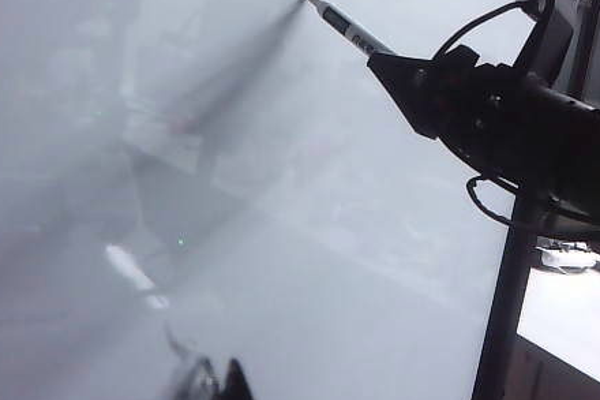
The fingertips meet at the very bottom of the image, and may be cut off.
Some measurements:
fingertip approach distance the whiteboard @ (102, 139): 289 mm
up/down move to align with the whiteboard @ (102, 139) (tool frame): 120 mm down
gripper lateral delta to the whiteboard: 107 mm to the left
